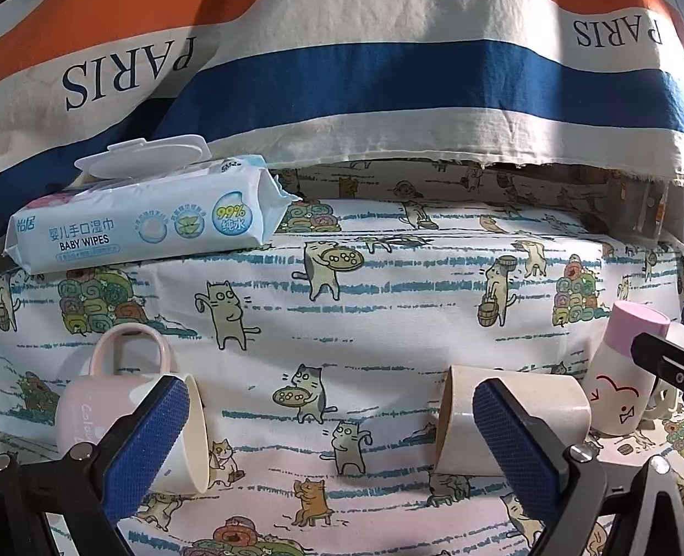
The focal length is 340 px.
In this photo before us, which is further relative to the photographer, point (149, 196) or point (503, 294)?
point (503, 294)

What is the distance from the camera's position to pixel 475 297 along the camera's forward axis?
0.237 meters

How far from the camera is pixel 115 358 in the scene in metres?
0.206

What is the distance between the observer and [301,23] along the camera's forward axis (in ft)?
0.671

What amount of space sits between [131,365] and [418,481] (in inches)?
8.78

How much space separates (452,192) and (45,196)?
1.355 ft

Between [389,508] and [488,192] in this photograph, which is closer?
[389,508]

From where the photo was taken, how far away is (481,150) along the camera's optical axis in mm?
248

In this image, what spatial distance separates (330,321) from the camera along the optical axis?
219 mm

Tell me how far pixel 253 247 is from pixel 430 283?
12.2cm

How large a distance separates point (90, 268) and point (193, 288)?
0.079 m

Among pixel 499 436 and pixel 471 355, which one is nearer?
pixel 499 436

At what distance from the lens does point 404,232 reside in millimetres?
279

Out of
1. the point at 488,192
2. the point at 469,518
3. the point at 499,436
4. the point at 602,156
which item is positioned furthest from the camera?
the point at 488,192

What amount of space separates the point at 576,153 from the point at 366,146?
233mm

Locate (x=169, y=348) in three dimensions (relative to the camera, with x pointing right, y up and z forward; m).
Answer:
(-0.120, -0.049, 0.209)

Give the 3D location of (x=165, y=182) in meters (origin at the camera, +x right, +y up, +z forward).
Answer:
(-0.105, 0.058, 0.178)

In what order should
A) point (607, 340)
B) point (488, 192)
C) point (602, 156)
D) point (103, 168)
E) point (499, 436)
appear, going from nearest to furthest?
point (499, 436) < point (103, 168) < point (607, 340) < point (602, 156) < point (488, 192)

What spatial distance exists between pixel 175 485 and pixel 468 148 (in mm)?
317

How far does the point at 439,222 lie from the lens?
31.0cm

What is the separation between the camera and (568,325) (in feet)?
0.841

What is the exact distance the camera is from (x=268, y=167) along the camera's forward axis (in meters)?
0.287

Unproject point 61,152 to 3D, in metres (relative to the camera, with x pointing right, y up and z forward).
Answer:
(-0.214, 0.098, 0.180)
